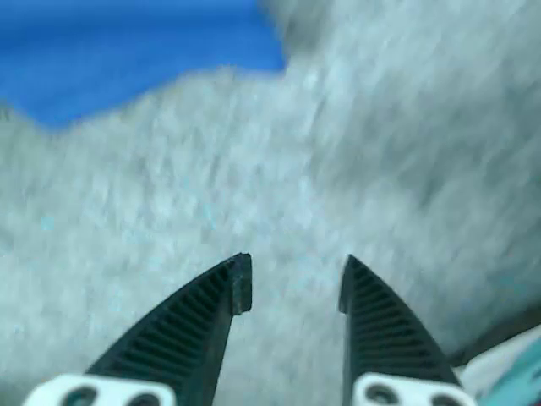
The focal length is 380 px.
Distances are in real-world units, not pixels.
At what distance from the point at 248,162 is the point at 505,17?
0.352 ft

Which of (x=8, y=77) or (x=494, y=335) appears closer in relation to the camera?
(x=8, y=77)

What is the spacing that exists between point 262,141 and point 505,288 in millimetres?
137

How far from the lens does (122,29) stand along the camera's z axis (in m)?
0.138

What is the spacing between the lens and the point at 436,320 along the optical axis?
0.196 metres

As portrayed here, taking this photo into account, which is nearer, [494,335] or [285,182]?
[285,182]

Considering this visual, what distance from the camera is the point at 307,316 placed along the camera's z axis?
199mm

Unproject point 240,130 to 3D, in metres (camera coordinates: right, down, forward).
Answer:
(-0.016, -0.030, 0.155)

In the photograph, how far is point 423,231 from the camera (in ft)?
0.567

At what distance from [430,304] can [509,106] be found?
0.325 ft

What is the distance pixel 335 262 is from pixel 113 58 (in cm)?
12.7

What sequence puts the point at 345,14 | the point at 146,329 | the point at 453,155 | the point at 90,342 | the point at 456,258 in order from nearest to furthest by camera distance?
the point at 146,329, the point at 345,14, the point at 453,155, the point at 456,258, the point at 90,342

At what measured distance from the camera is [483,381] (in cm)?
17.7

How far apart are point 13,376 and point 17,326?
45 millimetres

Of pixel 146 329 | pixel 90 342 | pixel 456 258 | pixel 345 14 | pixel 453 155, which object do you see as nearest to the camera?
pixel 146 329

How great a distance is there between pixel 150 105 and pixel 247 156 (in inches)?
1.71

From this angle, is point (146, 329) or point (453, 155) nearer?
point (146, 329)

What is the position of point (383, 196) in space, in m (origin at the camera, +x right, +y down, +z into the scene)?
(0.046, -0.003, 0.166)

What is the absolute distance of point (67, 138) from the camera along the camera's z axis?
0.159 meters

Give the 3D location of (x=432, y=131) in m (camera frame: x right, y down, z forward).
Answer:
(0.061, -0.029, 0.152)

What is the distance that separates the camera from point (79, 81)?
147 millimetres

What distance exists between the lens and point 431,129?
152mm

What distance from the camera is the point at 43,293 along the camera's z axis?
19.8cm
